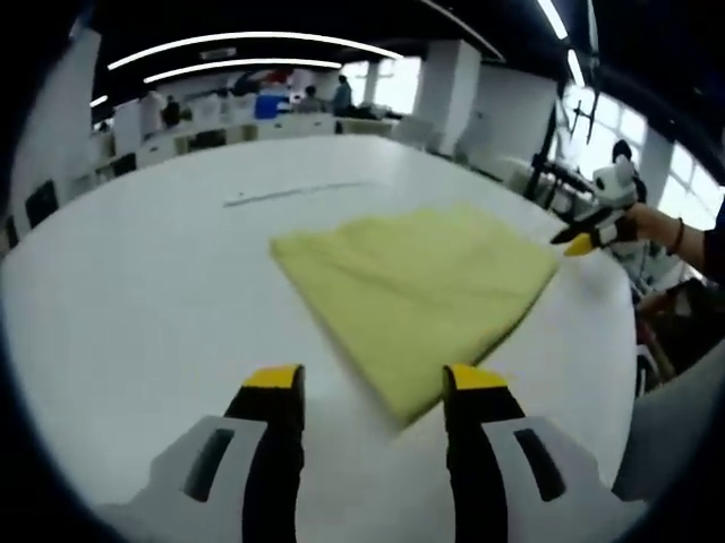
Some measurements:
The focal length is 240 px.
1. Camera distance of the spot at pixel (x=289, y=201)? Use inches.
It's about 13.7 inches away.
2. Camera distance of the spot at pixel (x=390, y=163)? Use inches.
It's about 24.4 inches away.
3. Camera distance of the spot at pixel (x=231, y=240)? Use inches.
It's about 9.7 inches away.
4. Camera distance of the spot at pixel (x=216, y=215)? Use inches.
It's about 11.5 inches away.
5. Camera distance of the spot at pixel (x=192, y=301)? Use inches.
It's about 6.6 inches away.
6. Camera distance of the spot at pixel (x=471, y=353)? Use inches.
It's about 6.6 inches away.
